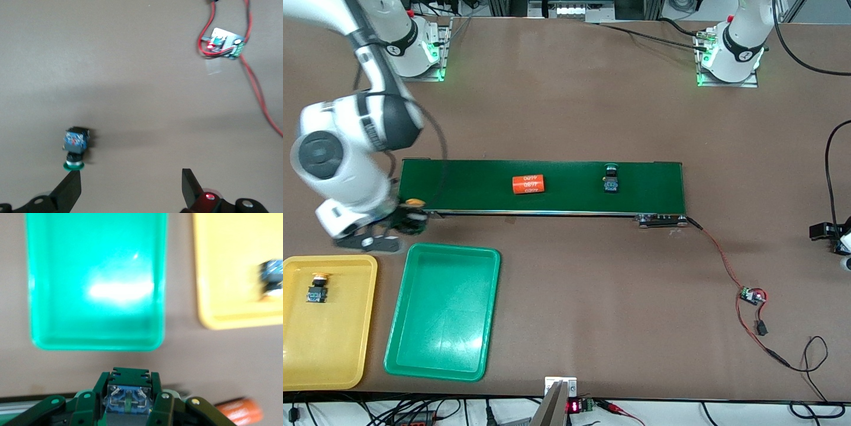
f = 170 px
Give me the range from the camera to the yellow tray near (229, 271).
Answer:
about 34.8 centimeters
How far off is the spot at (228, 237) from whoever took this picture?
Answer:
about 34.1 centimeters
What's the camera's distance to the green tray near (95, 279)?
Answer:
about 34.0 centimeters
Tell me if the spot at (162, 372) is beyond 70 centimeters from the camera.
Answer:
no
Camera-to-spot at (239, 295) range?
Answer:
about 35.4 centimeters
